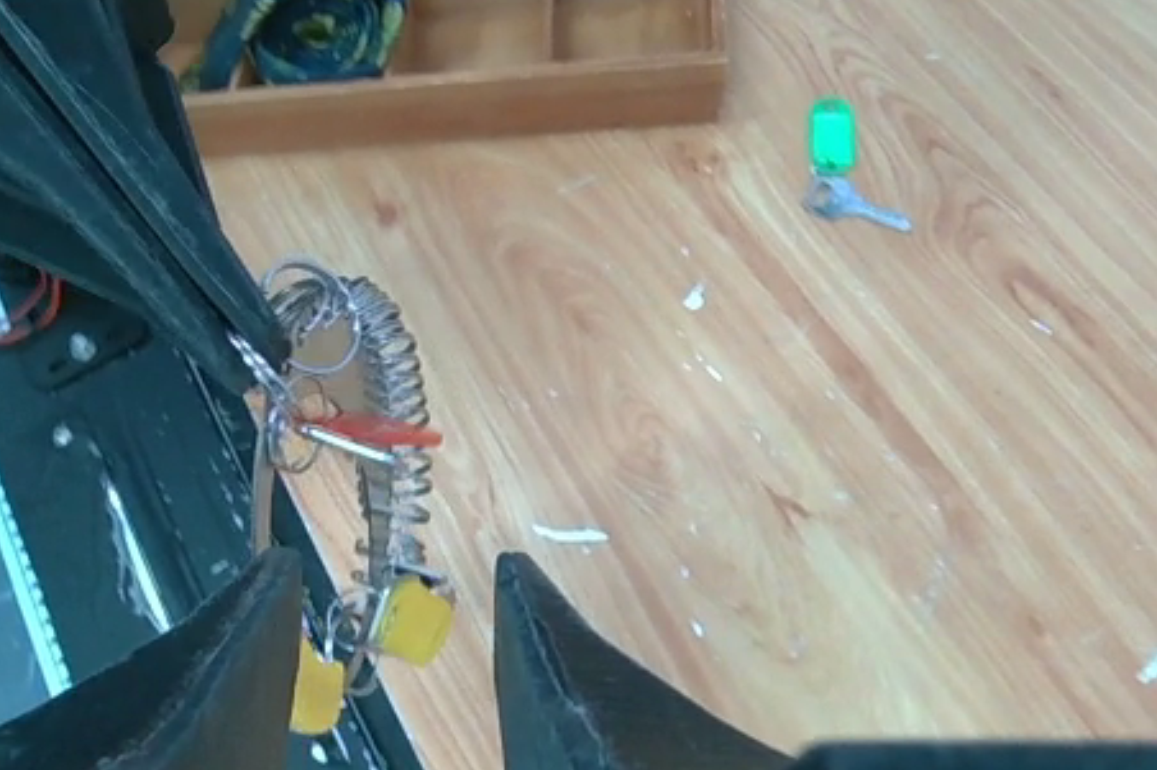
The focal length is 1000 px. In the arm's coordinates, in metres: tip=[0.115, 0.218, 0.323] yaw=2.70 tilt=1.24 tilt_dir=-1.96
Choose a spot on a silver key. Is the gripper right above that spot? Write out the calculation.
Silver key: pixel (830, 198)
Going straight down, the gripper lands at: (534, 747)
Gap right in the picture ≈ 0.162 m
Gap up in the picture ≈ 0.267 m
Picture right, in the arm's axes = (cos(yaw), sin(yaw)) = (cos(2.70), sin(2.70)) = (-0.904, 0.427)
Picture up, in the arm's axes = (-sin(yaw), cos(yaw)) = (-0.427, -0.904)
Move = gap right × picture right + gap up × picture up = 0.162 × (-0.904, 0.427) + 0.267 × (-0.427, -0.904) = (-0.260, -0.172) m
New position = tip + move = (0.115, 0.218) + (-0.260, -0.172) = (-0.145, 0.046) m
Distance to move = √((-0.260)² + (-0.172)²) = 0.312 m
Lined up (within 0.02 m)? 0.312 ≥ 0.02, so no
